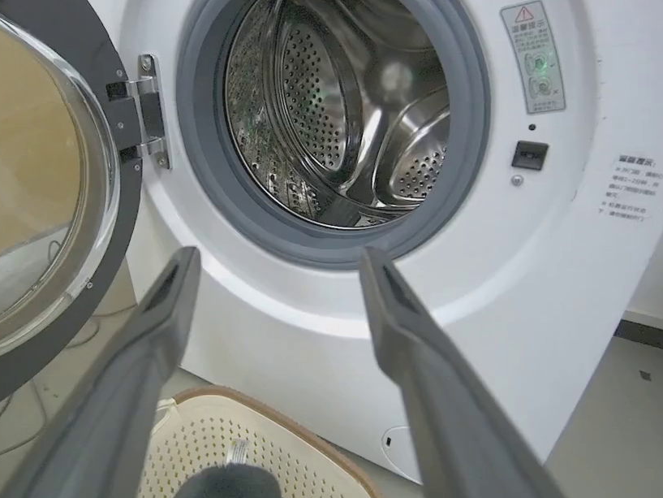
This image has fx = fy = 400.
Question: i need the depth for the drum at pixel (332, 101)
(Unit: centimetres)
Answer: 74.6 centimetres

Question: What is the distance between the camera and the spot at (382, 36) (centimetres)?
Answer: 68.3 centimetres

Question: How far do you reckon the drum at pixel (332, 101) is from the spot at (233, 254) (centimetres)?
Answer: 38.5 centimetres

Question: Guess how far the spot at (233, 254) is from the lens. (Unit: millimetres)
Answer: 522 millimetres

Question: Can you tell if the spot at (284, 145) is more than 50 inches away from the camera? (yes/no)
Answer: no

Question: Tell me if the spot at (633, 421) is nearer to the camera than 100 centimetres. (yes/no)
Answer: yes

